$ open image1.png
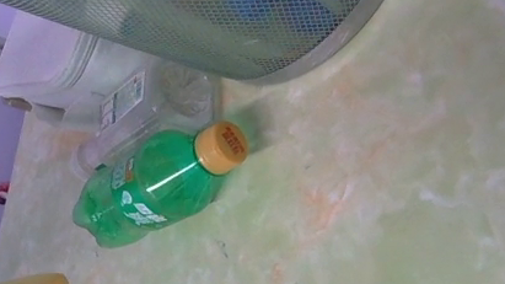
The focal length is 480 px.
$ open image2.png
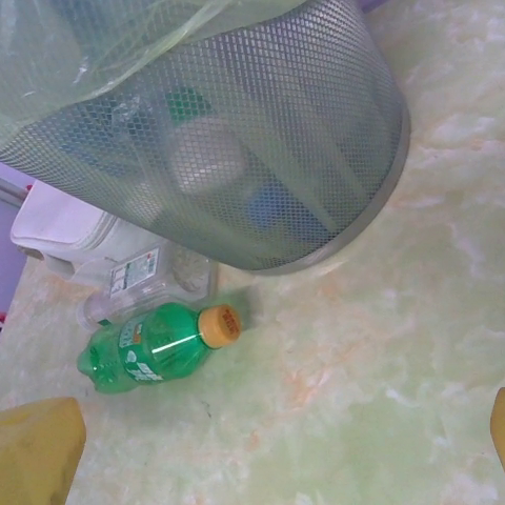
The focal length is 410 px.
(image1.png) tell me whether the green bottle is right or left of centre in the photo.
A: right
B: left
B
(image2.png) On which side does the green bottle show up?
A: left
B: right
A
